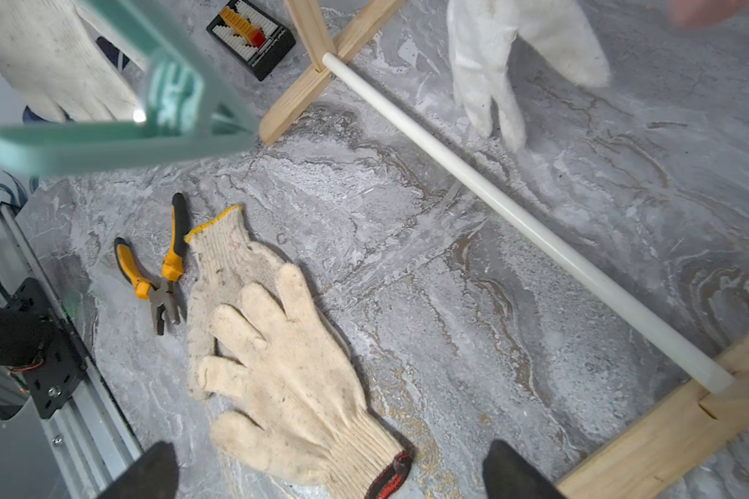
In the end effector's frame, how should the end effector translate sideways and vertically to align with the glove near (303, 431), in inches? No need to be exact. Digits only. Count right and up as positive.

[-1, -6]

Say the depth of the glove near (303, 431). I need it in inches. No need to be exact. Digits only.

12

